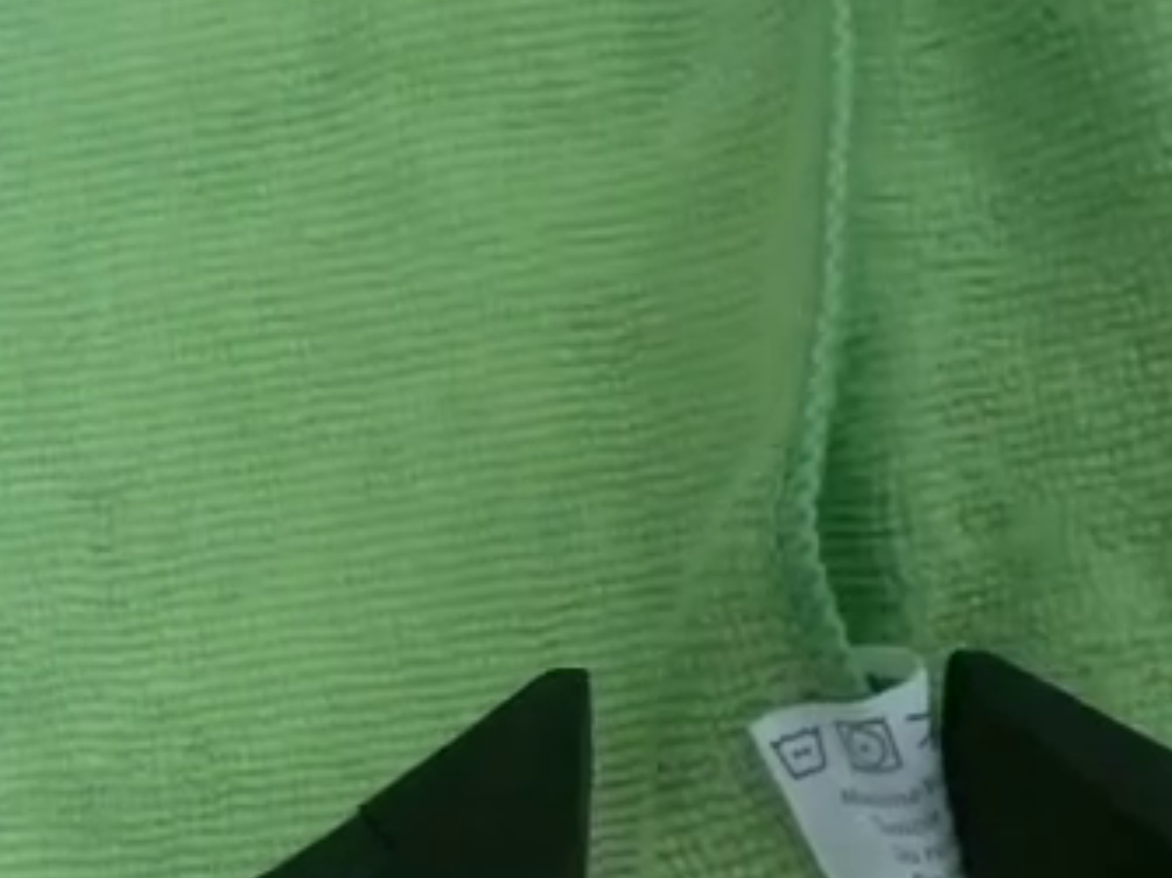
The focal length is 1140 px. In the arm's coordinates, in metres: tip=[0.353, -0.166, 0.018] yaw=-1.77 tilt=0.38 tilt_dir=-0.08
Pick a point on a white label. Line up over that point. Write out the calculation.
White label: pixel (865, 802)
Going straight down, the gripper lands at: (771, 723)
Offset right in the image ≈ 0.009 m
Offset up in the image ≈ -0.007 m
Image right, in the arm's axes = (cos(yaw), sin(yaw)) = (cos(-1.77), sin(-1.77)) = (-0.198, -0.980)
Image up, in the arm's axes = (-sin(yaw), cos(yaw)) = (0.980, -0.198)
Move = offset right · image right + offset up · image up = 0.009 · (-0.198, -0.980) + (-0.007) · (0.980, -0.198) = (-0.009, -0.007) m
Goal = tip + move = (0.353, -0.166) + (-0.009, -0.007) = (0.344, -0.173) m
Distance to move = √((-0.009)² + (-0.007)²) = 0.011 m
Lined up before the move (within 0.02 m)? 0.011 < 0.02, so yes
